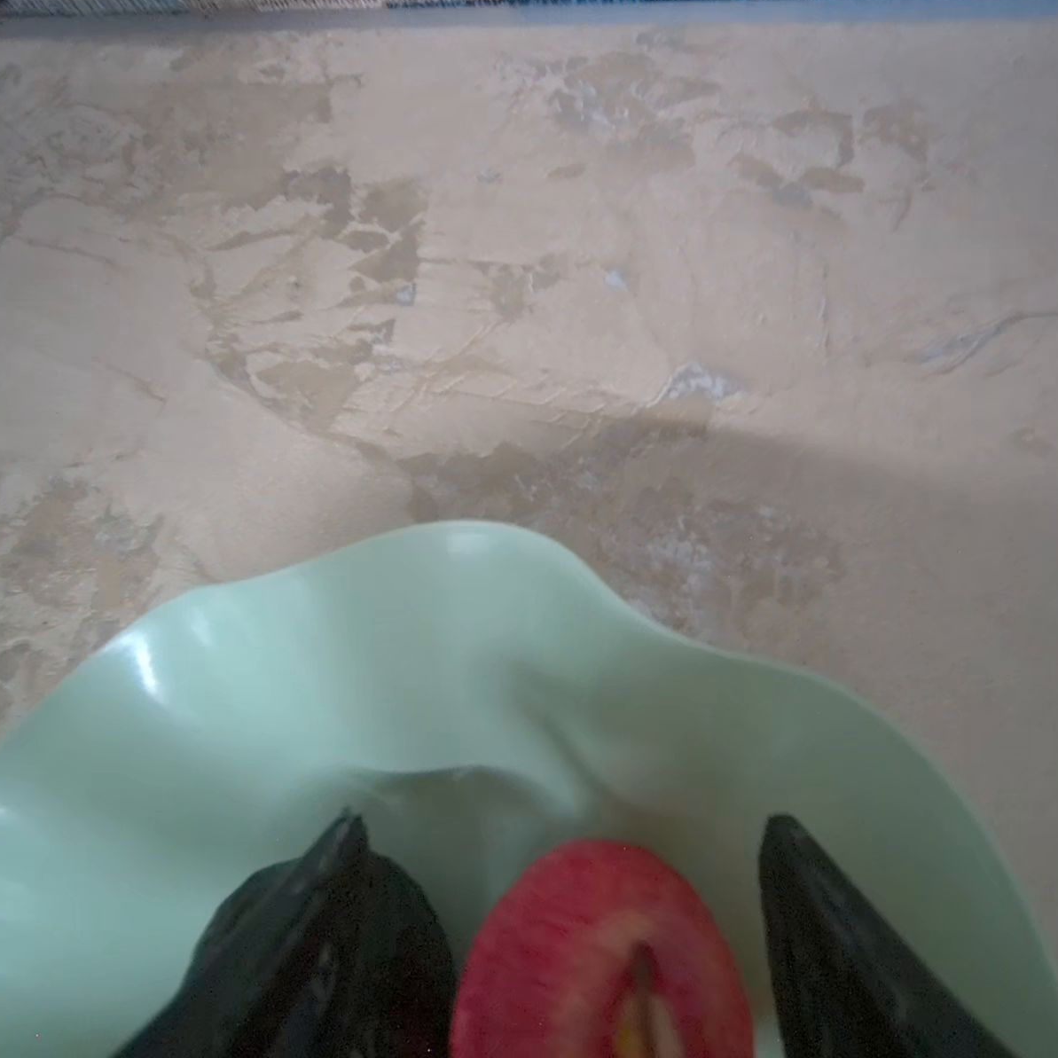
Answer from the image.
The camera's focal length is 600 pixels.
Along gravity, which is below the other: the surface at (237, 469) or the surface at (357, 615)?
the surface at (237, 469)

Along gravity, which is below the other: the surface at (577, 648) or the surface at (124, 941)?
the surface at (124, 941)

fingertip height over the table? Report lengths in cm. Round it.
roughly 6 cm

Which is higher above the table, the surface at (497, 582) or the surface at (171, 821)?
the surface at (497, 582)

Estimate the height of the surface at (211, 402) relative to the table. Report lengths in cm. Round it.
roughly 0 cm

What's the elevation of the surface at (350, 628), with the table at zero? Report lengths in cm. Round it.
roughly 6 cm

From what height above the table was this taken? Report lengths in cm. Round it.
roughly 17 cm

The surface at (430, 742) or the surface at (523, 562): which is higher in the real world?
the surface at (523, 562)

